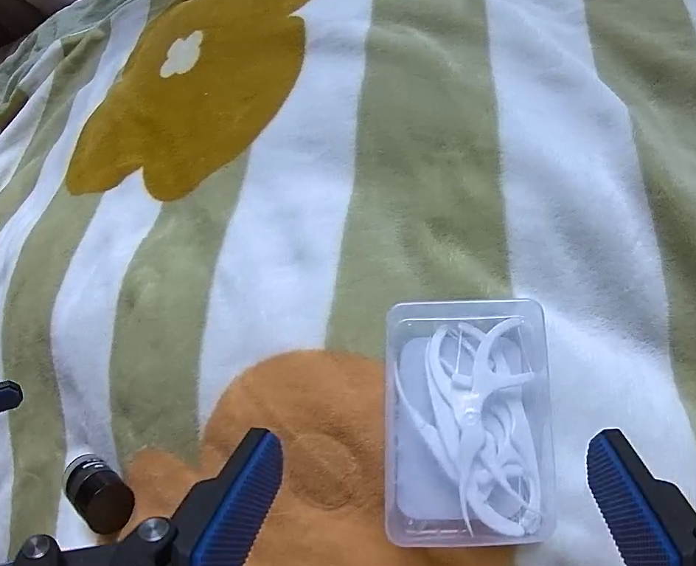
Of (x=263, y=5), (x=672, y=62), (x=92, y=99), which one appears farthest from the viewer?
(x=92, y=99)

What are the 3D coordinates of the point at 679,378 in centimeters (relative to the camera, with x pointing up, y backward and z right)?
(-3.5, -13.4, 12.3)

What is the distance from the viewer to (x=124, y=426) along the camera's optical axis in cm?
21.5

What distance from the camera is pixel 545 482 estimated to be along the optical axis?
13.1 cm

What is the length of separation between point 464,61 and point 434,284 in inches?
5.29

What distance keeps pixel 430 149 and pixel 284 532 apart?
18.1 cm

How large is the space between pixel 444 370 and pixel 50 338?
25.5 centimetres

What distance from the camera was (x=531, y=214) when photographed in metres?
0.174

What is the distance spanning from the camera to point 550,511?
0.415 feet

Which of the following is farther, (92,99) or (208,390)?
(92,99)

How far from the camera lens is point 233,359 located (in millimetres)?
191

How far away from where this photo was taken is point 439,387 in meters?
0.149

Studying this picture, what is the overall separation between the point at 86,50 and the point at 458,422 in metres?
0.573

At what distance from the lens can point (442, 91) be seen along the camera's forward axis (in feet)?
0.703

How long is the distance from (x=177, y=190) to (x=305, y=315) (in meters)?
0.144

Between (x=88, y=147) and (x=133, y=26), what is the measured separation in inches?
7.60

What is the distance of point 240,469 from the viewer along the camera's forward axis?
0.097 m

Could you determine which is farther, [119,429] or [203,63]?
[203,63]

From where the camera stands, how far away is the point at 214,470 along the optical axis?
18.4 cm

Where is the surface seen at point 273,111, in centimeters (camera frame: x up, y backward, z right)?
(10.1, -25.4, -4.7)

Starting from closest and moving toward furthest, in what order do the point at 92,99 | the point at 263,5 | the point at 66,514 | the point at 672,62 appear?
the point at 672,62 < the point at 66,514 < the point at 263,5 < the point at 92,99

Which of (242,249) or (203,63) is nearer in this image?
(242,249)

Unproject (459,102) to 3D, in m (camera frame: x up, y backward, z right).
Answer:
(0.091, -0.209, 0.053)
